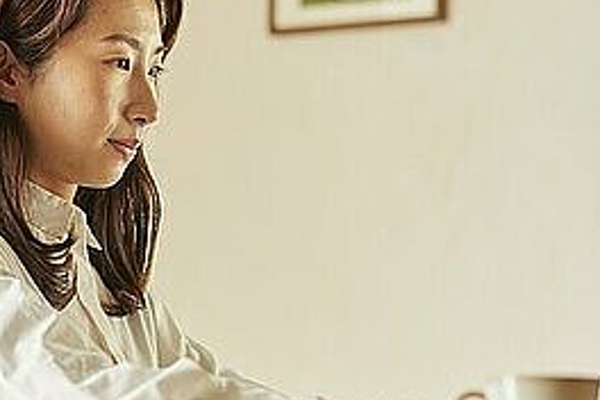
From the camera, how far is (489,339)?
3.75 meters

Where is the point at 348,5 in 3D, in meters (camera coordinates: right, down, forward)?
(0.09, -0.36, 3.95)

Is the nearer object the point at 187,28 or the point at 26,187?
the point at 26,187

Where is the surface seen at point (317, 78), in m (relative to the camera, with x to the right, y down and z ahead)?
(0.03, -0.22, 4.00)

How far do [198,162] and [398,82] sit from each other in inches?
17.2

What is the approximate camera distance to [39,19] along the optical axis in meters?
2.03

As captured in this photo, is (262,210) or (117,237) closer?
(117,237)

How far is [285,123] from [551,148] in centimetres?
53

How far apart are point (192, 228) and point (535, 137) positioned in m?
0.71

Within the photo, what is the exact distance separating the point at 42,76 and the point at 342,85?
1.97 m

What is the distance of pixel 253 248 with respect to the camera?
402 centimetres

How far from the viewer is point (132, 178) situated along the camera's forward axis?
89.1 inches

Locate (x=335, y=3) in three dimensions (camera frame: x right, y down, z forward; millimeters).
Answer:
(65, -361, 3971)

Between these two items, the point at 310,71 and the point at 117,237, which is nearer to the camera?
the point at 117,237

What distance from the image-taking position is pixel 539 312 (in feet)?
12.2

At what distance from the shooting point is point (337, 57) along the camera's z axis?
13.1 ft

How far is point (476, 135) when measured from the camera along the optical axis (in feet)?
12.6

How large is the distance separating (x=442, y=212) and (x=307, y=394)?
403 millimetres

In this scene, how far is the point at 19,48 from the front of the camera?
2029 millimetres

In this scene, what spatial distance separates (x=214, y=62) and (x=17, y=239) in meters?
2.21

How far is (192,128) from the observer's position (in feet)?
13.5
